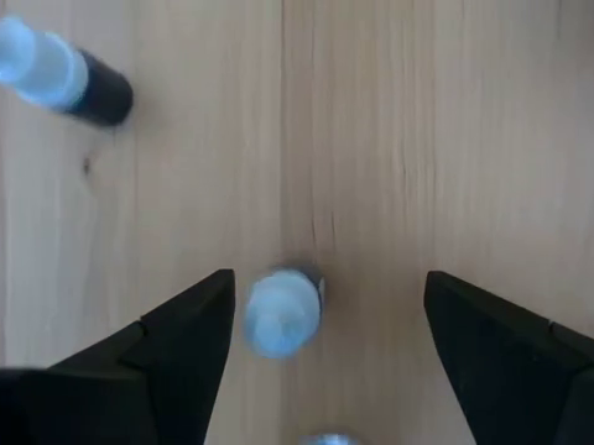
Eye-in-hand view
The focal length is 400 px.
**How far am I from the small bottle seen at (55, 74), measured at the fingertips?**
8.9 centimetres away.

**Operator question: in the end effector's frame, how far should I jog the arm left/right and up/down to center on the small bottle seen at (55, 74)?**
Shift 7.0 centimetres to the left and 5.5 centimetres up.

